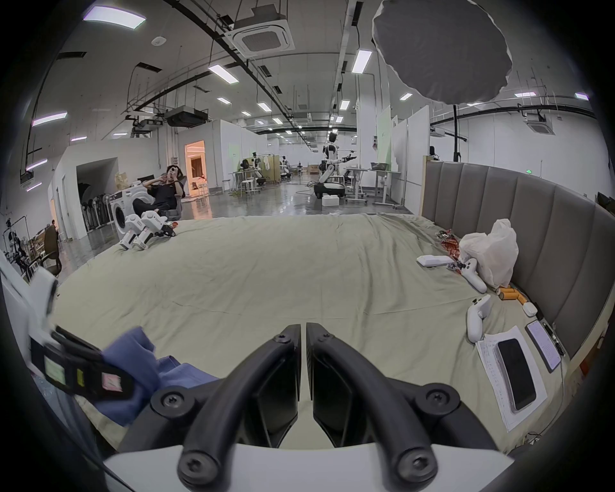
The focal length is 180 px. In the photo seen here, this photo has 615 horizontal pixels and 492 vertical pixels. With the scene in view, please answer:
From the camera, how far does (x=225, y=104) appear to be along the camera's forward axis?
17.096ft

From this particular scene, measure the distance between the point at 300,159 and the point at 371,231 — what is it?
21.052 feet

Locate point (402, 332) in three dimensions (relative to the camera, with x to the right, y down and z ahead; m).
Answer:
(0.181, 0.164, 0.292)

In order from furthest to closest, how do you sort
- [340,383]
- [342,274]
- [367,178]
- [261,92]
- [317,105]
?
1. [317,105]
2. [261,92]
3. [367,178]
4. [342,274]
5. [340,383]

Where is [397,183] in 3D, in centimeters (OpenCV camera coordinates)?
(191.5, -136.1, 346.4)

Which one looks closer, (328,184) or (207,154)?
(328,184)

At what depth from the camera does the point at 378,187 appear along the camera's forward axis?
177.84 inches

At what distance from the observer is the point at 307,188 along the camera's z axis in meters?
5.361

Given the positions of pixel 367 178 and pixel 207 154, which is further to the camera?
pixel 207 154

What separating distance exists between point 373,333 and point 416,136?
318.5cm

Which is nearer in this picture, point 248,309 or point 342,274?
point 248,309

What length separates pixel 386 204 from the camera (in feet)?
11.535

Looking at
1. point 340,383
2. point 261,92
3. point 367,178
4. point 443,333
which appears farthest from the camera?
point 261,92

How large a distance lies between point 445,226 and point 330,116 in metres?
6.995

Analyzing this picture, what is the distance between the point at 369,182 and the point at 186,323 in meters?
5.202

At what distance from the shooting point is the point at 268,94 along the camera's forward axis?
16.229 ft

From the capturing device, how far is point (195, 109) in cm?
456.4

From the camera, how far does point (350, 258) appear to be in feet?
1.834

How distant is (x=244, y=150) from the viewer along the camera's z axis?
20.665 feet

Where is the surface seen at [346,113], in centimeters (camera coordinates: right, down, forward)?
(148.5, -508.1, 565.1)

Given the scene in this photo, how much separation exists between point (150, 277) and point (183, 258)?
0.499 feet

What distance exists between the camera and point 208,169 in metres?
5.947

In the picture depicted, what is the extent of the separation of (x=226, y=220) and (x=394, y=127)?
402.4 centimetres
